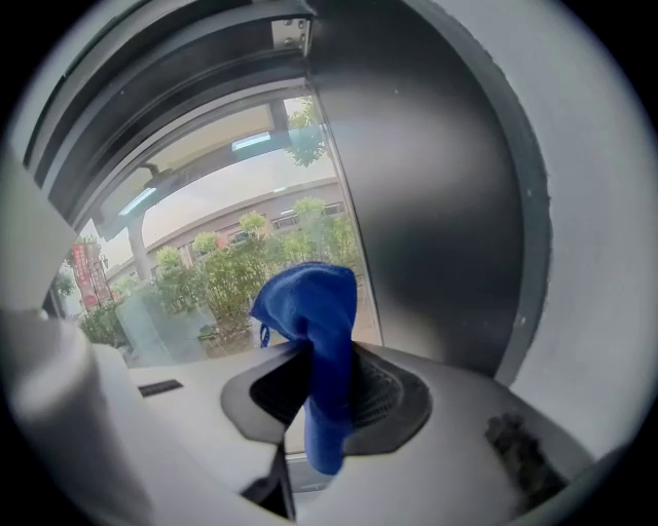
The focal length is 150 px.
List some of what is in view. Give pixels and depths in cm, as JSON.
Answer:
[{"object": "blue cloth", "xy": [314, 338], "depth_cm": 8.7}]

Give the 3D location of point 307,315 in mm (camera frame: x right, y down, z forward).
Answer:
(-15, 32, 92)

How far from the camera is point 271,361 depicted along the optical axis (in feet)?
0.23

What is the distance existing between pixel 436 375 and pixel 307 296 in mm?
80

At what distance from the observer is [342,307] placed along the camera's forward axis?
95 millimetres

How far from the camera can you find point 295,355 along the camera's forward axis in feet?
0.25

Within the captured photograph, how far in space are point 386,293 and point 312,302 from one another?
2.52 inches

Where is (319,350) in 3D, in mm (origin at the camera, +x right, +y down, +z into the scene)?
(-7, 52, 85)

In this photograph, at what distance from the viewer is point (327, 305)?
0.09m

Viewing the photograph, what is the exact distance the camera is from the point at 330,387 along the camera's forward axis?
3.29 inches

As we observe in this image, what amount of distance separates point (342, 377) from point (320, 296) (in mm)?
54

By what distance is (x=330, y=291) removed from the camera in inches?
3.83

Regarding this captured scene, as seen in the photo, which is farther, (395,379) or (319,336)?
(319,336)

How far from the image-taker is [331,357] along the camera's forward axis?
8.4 centimetres

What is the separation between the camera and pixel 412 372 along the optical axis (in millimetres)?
58

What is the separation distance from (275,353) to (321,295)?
0.144 ft
